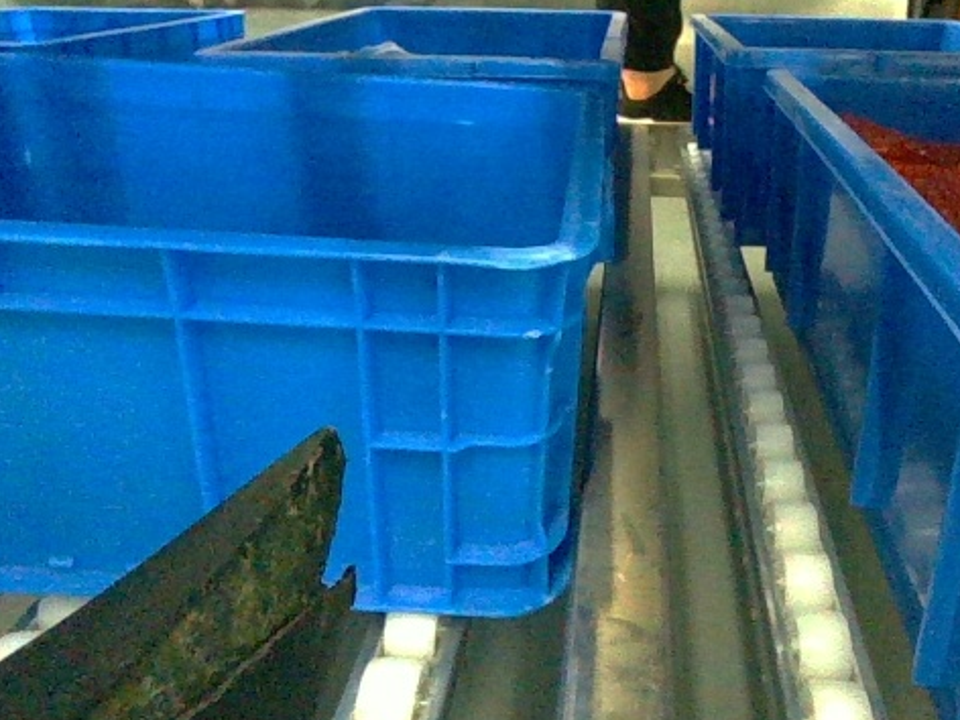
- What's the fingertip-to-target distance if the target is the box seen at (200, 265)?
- 22.1 centimeters.
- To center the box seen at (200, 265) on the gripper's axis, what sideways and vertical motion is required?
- 14.2 centimeters to the left, then 6.3 centimeters down.
